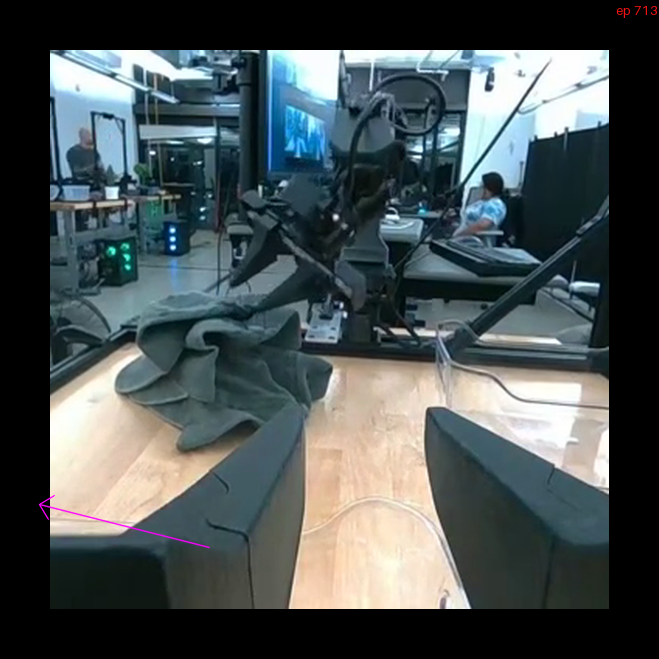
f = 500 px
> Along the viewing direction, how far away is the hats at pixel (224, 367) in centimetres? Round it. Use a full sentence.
The distance from the camera to the hats at pixel (224, 367) is 52 centimeters.
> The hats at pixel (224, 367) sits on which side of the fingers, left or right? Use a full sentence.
For alignment with the hats at pixel (224, 367), the direction of travel is left.
